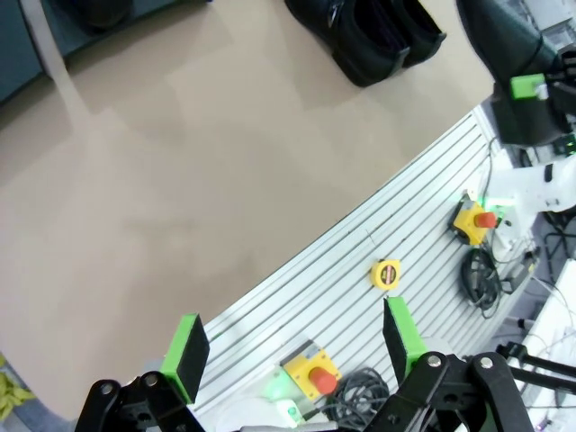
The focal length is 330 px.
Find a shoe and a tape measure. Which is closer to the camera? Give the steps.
Shoe: pixel (358, 31), depth: about 38.1 cm
Tape measure: pixel (384, 274), depth: about 62.1 cm
Depths: 38.1 < 62.1
Answer: shoe
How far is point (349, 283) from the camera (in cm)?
61.7
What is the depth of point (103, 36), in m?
0.293
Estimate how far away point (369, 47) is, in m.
0.391
